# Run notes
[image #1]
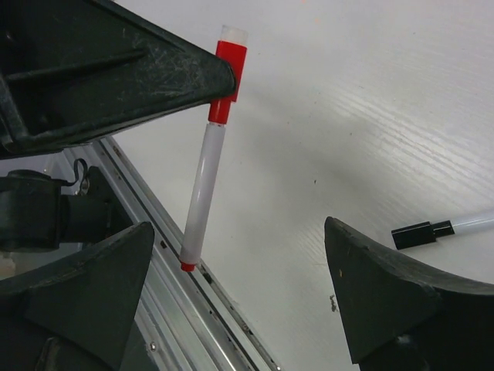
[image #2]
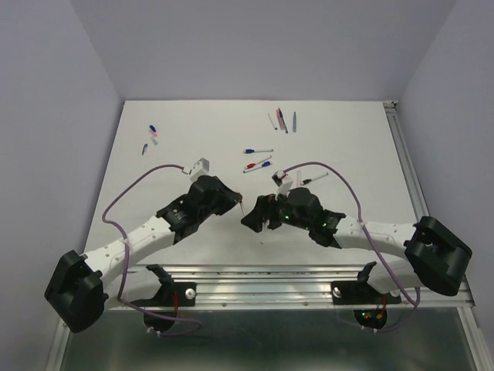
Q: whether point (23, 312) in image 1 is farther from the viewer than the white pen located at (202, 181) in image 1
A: No
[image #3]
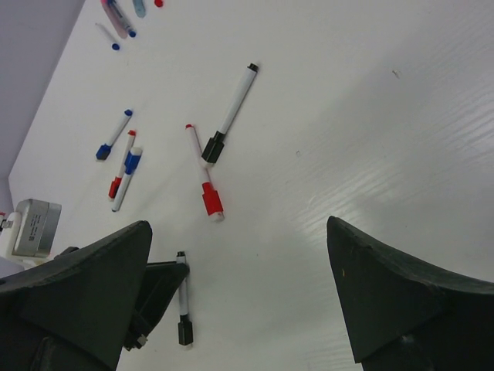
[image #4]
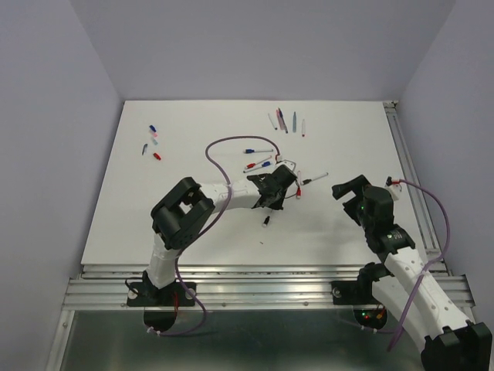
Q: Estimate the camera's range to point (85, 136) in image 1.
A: Approx. 4.7 in
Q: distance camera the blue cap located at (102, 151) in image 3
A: Approx. 18.0 in
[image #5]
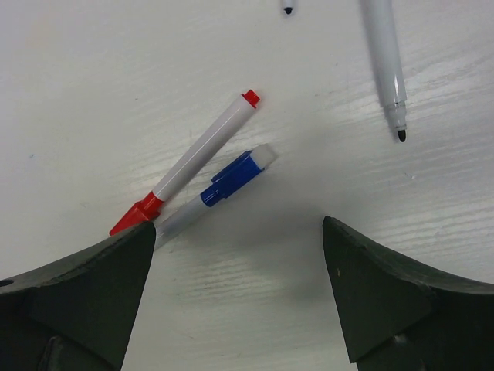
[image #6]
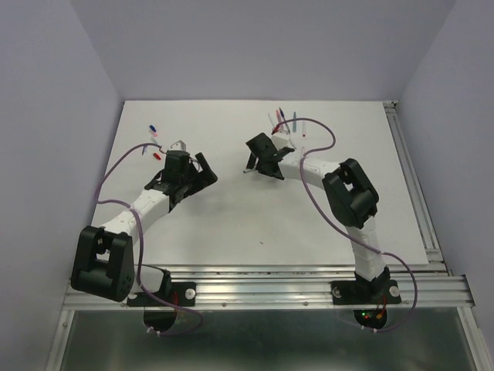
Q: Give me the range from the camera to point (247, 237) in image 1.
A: Approx. 10.9 in
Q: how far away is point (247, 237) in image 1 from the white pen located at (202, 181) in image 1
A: Approx. 5.9 in
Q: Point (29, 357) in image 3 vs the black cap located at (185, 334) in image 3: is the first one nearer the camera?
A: Yes
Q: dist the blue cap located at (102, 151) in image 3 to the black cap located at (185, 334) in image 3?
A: Approx. 11.4 in
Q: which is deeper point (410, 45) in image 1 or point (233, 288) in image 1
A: Point (233, 288) in image 1
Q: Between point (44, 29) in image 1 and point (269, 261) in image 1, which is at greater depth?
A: Point (269, 261) in image 1
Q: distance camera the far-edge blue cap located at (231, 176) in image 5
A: Approx. 5.7 in
